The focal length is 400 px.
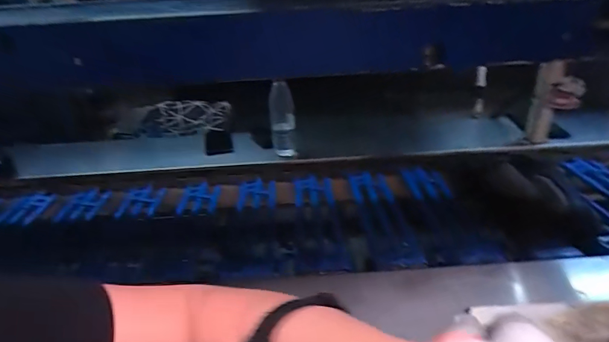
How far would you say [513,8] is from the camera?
460mm

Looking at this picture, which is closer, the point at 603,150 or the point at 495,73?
the point at 603,150

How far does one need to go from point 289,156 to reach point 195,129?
0.692 m

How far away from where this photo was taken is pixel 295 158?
107.1cm

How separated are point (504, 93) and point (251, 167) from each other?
102.6cm

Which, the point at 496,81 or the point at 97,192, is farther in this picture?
the point at 496,81

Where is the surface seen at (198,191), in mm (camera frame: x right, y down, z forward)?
(-258, 51, 969)

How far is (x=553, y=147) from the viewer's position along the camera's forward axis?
1092mm

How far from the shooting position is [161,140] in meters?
1.241

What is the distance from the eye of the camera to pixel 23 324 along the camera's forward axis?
0.770ft

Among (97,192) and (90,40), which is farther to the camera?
(97,192)

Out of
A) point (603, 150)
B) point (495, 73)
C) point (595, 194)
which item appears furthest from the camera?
point (495, 73)

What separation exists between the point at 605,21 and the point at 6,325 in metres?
0.658

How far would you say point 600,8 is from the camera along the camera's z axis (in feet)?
1.545

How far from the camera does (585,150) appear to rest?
1089mm

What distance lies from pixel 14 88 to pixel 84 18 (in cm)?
111.4

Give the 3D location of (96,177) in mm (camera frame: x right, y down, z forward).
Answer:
(-559, 19, 1067)

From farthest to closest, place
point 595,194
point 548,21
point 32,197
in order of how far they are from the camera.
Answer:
point 595,194, point 32,197, point 548,21

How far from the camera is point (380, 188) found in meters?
1.010

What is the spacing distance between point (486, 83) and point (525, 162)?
18.30 inches

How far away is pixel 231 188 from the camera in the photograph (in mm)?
1079

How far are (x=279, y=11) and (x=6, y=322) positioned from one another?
42.7 cm

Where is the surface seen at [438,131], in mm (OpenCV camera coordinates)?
(417, -123, 1236)
